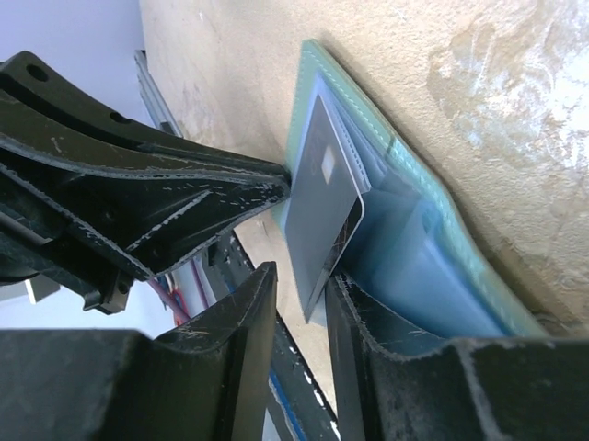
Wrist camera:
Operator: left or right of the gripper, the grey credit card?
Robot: right
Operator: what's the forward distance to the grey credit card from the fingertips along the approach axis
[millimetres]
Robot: 8 mm
